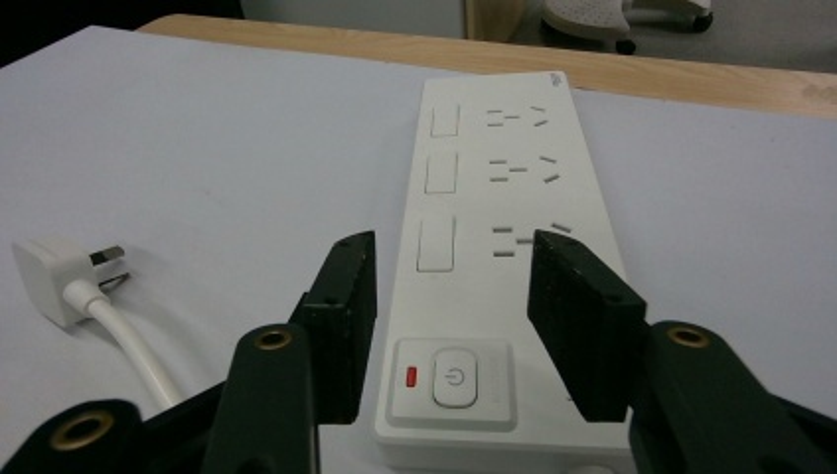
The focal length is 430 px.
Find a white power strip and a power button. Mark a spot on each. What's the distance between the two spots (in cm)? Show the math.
White power strip: pixel (494, 166), depth ≈ 20.1 cm
Power button: pixel (451, 378), depth ≈ 13.3 cm
Difference in the image plane ≈ 8.1 cm
Depth difference = 20.1 − 13.3 = 6.8 cm
Total distance = √(difference in the image plane² + depth difference²) = √(8.1² + 6.8²) = 10.6 cm
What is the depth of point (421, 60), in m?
0.379
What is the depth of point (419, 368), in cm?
13.7
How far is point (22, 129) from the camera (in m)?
0.342
